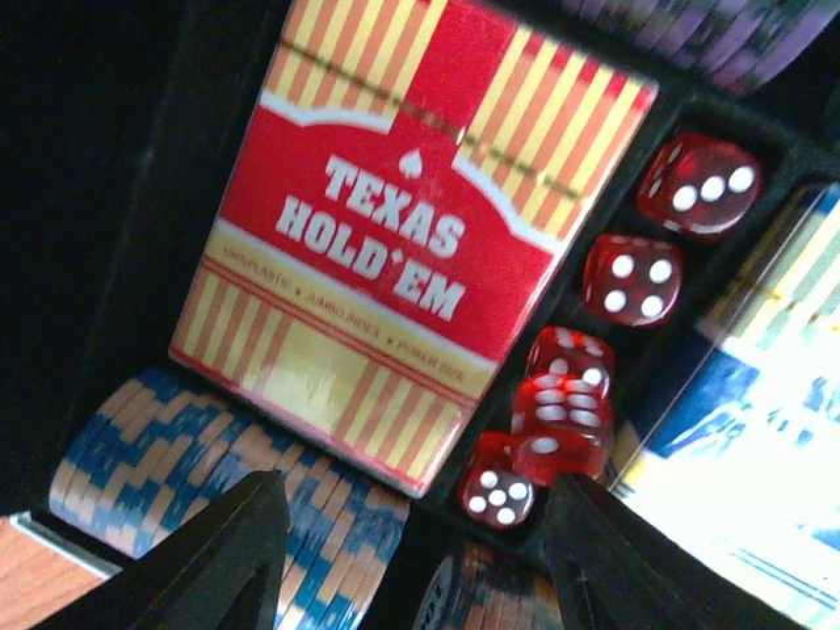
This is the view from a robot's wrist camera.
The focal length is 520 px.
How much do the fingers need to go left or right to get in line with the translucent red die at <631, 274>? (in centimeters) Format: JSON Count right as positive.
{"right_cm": 4.1}
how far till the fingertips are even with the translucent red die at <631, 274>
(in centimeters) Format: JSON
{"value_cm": 2.0}
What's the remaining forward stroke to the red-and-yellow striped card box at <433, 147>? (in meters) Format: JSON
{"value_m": 0.025}
